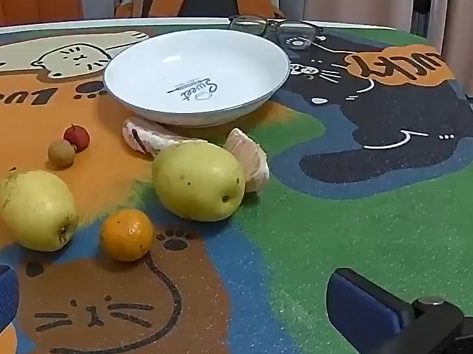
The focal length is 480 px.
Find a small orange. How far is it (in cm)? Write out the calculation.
Location: (125, 236)
Edge pixels: (99, 232), (153, 238)
Apparent span = √((153 - 99)² + (238 - 232)²) = 54 px
Actual span ≈ 3.9 cm
Depth = focal length · actual span / apparent span = 480 · 3.9 / 54 = 34.7 cm
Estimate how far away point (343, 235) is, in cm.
35.6
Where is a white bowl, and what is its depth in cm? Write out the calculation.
Location: (200, 76)
Edge pixels: (104, 78), (286, 78)
Apparent span = 286 - 104 = 182 px
Actual span ≈ 19.9 cm
Depth = focal length · actual span / apparent span = 480 · 19.9 / 182 = 52.5 cm
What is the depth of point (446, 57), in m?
1.690
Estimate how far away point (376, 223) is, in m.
0.361
